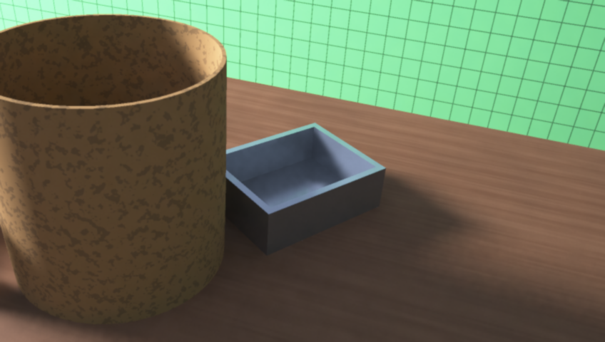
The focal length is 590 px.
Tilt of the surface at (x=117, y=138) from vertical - 0 deg
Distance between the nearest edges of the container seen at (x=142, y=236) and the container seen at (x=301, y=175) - 7mm
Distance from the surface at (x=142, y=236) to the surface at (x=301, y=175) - 150mm
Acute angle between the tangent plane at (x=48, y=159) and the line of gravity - 0 deg
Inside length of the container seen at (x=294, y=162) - 77mm
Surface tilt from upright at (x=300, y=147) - 0 deg
